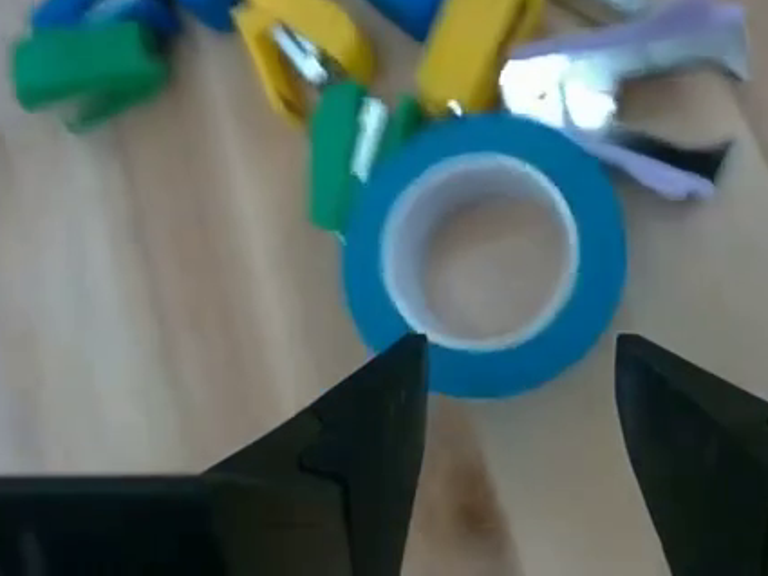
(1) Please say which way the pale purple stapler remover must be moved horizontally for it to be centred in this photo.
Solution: left
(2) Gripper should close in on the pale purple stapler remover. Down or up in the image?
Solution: up
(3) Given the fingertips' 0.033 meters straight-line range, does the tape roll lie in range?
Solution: No.
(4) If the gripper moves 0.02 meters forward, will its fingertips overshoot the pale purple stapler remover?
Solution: No.
